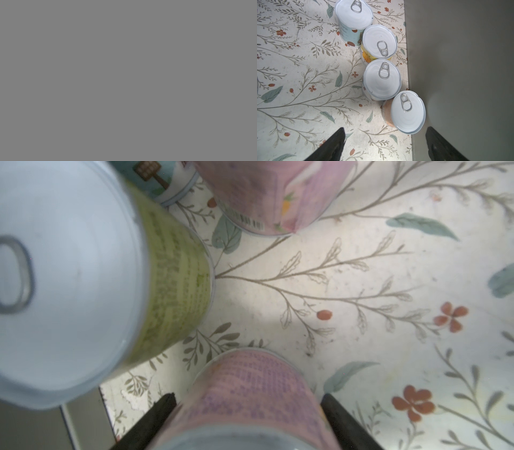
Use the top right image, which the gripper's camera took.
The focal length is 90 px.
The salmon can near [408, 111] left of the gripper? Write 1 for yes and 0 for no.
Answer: 0
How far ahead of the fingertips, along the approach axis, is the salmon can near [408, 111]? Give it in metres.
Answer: ~0.067 m.
